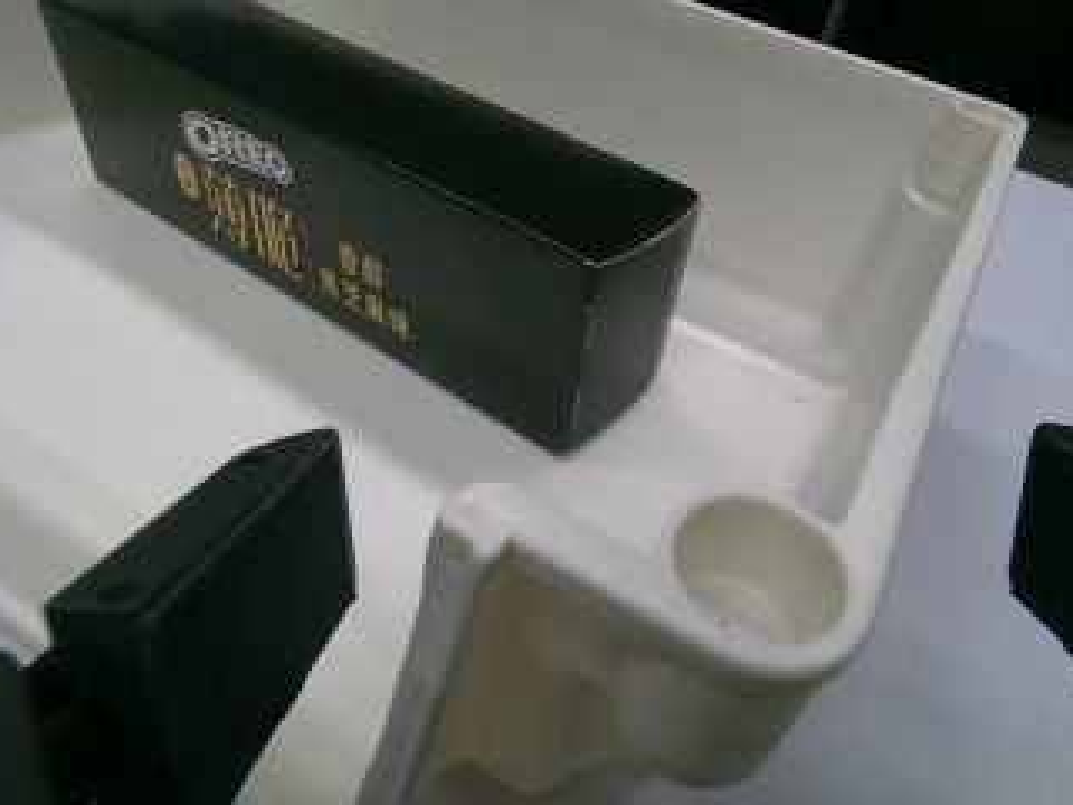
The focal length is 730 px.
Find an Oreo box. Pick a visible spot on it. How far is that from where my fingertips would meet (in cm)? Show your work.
Where the fingertips would meet: pixel (676, 444), depth ~ 11.2 cm
Oreo box: pixel (363, 236), depth ~ 17.5 cm
Forward = object depth - fingertip depth = 17.5 - 11.2 = 6.3 cm
Right of the fingertips ~ -7.0 cm
Down from the fingertips ~ -4.6 cm
Distance = sqrt(forward**2 + right**2 + down**2) = sqrt(6.3**2 + (-7.0)**2 + (-4.6)**2) = 10.5 cm
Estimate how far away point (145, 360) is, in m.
0.182
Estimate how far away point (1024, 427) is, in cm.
22.7
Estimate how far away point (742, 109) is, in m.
0.221
